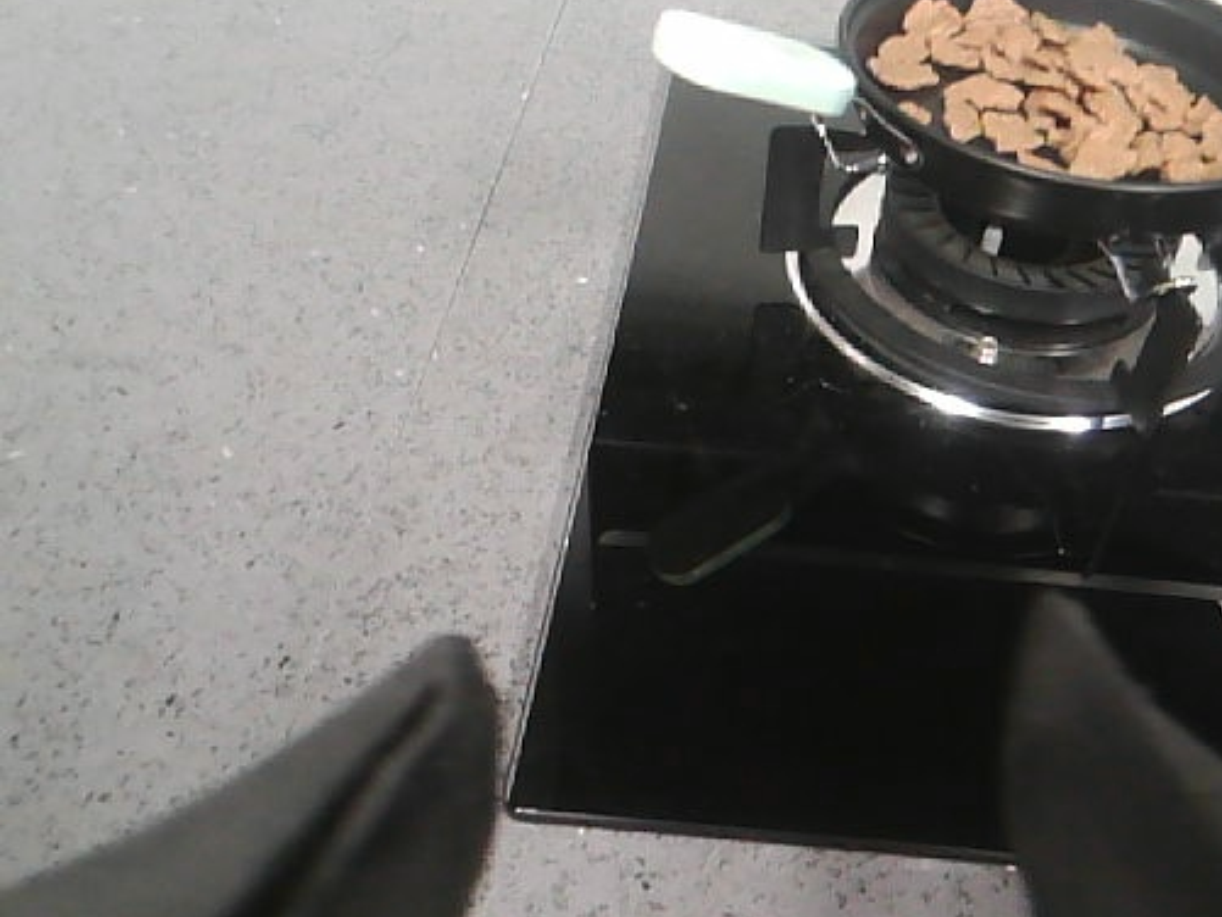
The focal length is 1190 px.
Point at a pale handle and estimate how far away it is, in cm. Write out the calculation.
Pixel: (728, 59)
Edges: (655, 38), (855, 91)
Apparent size = √((855 − 655)² + (91 − 38)²) = 207 px
True size ≈ 6.2 cm
Distance = focal length × true size ÷ apparent size = 1190 × 6.2 ÷ 207 = 35.6 cm
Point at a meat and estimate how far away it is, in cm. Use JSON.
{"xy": [1050, 91], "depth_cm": 42.5}
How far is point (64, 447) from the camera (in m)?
0.370
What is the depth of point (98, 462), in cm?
36.7
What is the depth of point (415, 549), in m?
0.355
